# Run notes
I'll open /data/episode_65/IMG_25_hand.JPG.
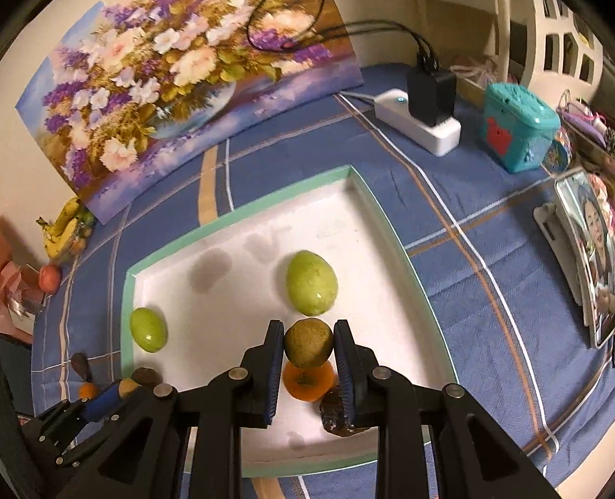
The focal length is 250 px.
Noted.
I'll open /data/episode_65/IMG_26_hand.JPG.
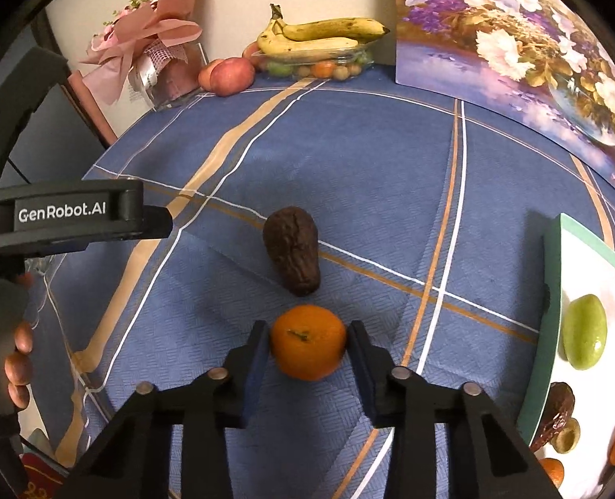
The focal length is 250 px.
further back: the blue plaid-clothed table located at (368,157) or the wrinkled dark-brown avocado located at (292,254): The blue plaid-clothed table
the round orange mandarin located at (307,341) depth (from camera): 106 mm
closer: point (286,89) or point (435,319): Point (435,319)
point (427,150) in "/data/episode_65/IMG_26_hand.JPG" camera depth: 195 mm
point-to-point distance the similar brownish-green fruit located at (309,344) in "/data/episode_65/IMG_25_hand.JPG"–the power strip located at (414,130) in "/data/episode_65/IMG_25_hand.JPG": 265 mm
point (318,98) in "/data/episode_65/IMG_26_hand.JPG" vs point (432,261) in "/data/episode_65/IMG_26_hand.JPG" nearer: Point (432,261) in "/data/episode_65/IMG_26_hand.JPG"
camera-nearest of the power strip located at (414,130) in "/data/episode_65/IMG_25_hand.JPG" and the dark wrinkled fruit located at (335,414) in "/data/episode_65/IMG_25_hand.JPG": The dark wrinkled fruit
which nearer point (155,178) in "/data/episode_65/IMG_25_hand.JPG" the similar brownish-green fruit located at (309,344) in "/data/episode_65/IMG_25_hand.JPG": The similar brownish-green fruit located at (309,344) in "/data/episode_65/IMG_25_hand.JPG"
